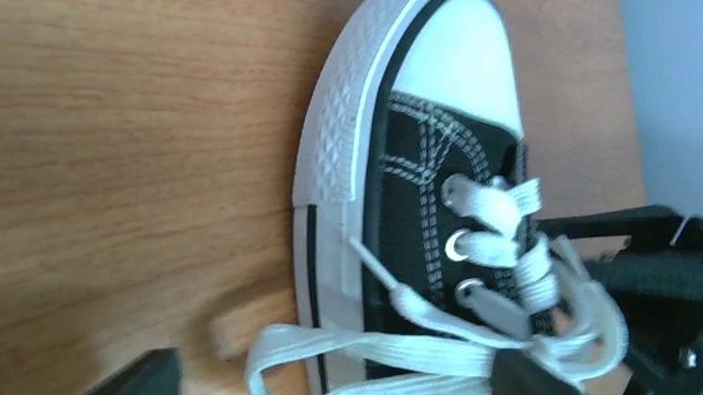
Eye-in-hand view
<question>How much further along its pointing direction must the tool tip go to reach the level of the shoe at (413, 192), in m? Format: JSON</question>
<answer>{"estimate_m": 0.054}</answer>
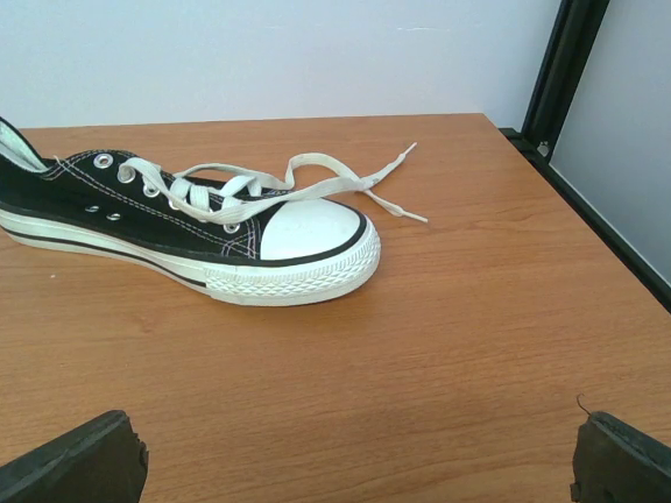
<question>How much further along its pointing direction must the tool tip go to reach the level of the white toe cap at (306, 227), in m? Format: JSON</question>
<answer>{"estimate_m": 0.159}</answer>
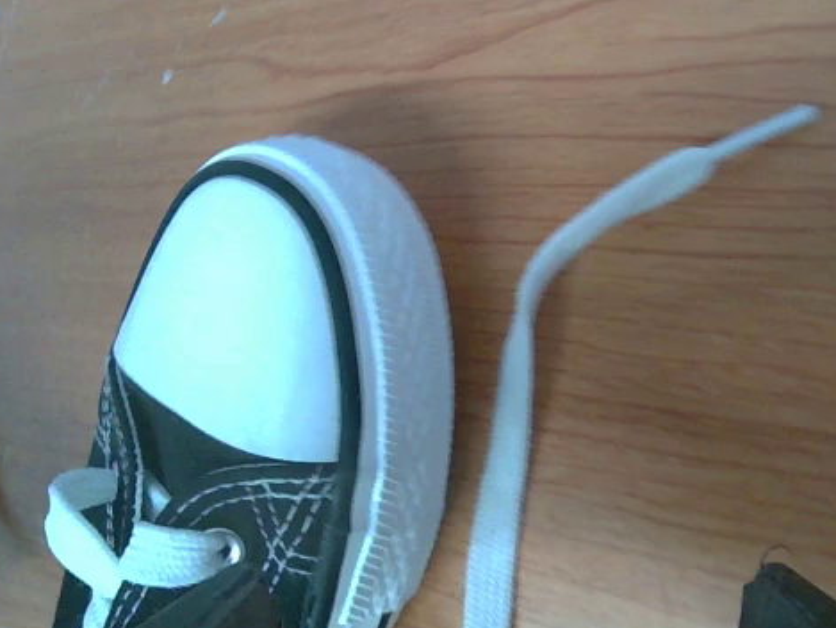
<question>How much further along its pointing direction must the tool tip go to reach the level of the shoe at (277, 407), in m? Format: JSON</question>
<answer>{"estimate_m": 0.035}</answer>
